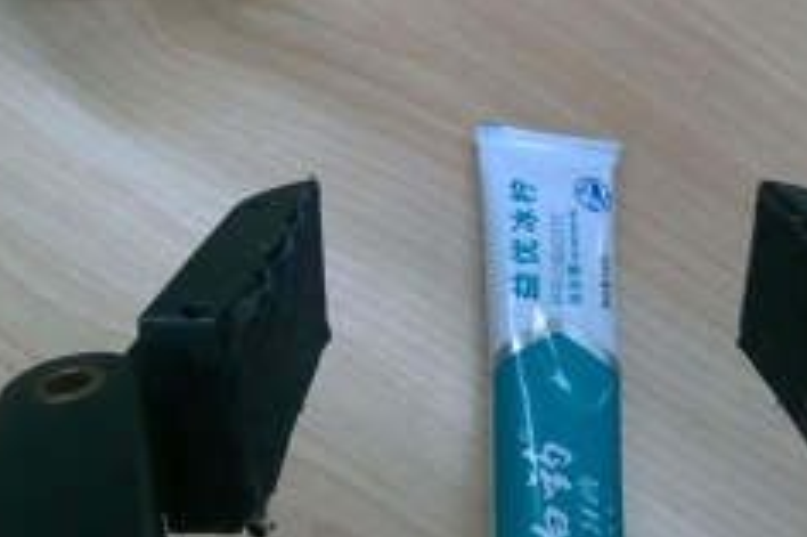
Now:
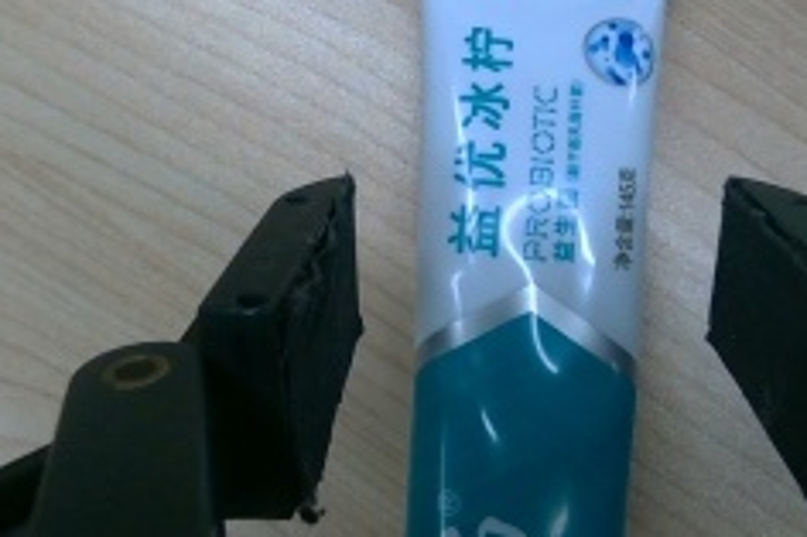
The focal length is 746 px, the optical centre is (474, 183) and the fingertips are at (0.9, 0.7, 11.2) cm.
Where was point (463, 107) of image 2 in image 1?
[511, 221]
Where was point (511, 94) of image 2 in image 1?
[538, 214]
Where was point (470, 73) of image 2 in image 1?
[514, 203]
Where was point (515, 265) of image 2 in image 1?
[547, 305]
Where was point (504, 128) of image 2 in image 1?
[536, 232]
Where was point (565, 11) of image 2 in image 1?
[561, 173]
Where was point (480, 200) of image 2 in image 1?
[526, 270]
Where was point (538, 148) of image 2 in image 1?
[555, 243]
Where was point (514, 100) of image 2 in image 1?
[540, 218]
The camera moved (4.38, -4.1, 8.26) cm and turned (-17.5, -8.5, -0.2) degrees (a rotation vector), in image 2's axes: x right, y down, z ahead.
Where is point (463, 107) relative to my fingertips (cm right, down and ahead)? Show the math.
Match in image 1: (511, 221)
Lens distortion: small
Corrected for the turn = (511, 221) rotated by (17.5, 8.5, 0.2) degrees = (628, -13)
Shift in x = 628 - 463 = 165 px
Pixels from centre = 628 - 474 = 154 px
Depth = (focal length · move right - pixels from centre · move ahead) / shift = (746 · 4.38 - 154 · 8.26) / 165 = (3267.48 - 1272.04) / 165 = 1995.44 / 165 = 12.1 cm
Right of the camera = (x - centre x) · depth / focal length = (463 - 474) · 12.1 / 746 = -0.2 cm
Down from the camera = (y - centre y) · depth / focal length = (107 - 183) · 12.1 / 746 = -1.2 cm
Offset = (right, down, depth) - fingertips = (-0.2, -1.2, 12.1) - (0.9, 0.7, 11.2) = (-1.1, -1.9, 0.9) cm
Between the fingers? maybe
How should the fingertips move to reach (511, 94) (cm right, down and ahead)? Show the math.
Match in image 1: (538, 214)
Lens distortion: small
Corrected for the turn = (538, 214) rotated by (17.5, 8.5, 0.2) degrees = (657, -21)
Shift in x = 657 - 511 = 146 px
Pixels from centre = 657 - 474 = 183 px
Depth = (focal length · move right - pixels from centre · move ahead) / shift = (746 · 4.38 - 183 · 8.26) / 146 = (3267.48 - 1511.58) / 146 = 1755.9 / 146 = 12.0 cm
Right of the camera = (x - centre x) · depth / focal length = (511 - 474) · 12.0 / 746 = 0.6 cm
Down from the camera = (y - centre y) · depth / focal length = (94 - 183) · 12.0 / 746 = -1.4 cm
Offset = (right, down, depth) - fingertips = (0.6, -1.4, 12.0) - (0.9, 0.7, 11.2) = (-0.3, -2.1, 0.8) cm
Between the fingers? maybe
